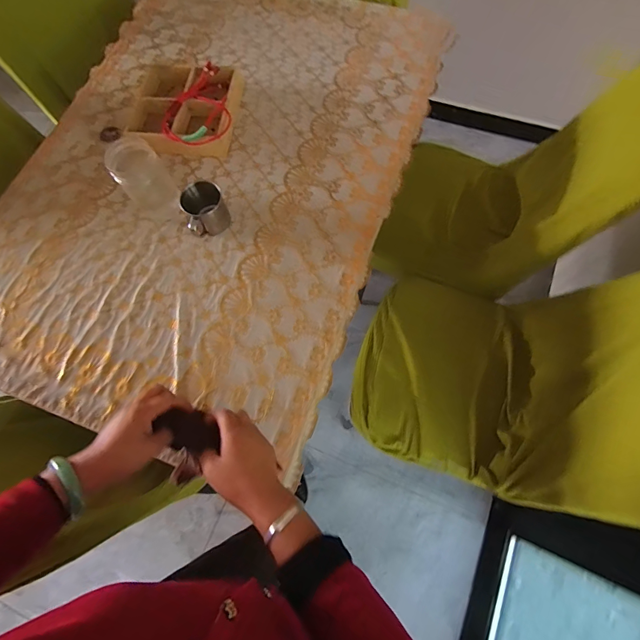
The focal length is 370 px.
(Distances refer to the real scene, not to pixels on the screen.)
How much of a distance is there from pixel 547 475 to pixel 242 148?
860 millimetres

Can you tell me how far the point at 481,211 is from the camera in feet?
3.342

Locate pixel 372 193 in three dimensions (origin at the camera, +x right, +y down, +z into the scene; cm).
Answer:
(10.1, -24.5, 71.1)

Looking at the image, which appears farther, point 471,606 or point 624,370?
point 471,606

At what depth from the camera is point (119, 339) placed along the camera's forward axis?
632 mm

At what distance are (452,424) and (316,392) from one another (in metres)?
0.434

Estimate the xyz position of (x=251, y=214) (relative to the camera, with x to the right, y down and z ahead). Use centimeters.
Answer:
(-13.2, -20.3, 70.8)

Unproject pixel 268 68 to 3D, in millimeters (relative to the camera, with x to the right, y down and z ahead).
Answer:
(-118, -582, 849)

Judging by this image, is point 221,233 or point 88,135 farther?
point 88,135

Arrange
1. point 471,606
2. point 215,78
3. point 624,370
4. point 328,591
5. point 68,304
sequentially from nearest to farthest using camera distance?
point 328,591 < point 624,370 < point 68,304 < point 215,78 < point 471,606

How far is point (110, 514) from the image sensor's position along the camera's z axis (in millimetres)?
565

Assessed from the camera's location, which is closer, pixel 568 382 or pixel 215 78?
pixel 568 382

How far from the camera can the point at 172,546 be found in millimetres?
1198

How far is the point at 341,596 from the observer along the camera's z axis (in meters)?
0.319

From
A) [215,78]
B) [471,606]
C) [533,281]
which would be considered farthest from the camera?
[533,281]

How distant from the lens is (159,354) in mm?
626

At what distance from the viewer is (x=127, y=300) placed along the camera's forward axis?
0.657 meters

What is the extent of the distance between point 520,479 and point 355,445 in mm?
660

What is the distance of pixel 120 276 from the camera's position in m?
0.677

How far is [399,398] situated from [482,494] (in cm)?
67.1

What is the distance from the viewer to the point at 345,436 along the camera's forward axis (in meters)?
1.301

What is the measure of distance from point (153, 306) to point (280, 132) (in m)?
0.448

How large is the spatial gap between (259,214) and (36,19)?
41.27 inches
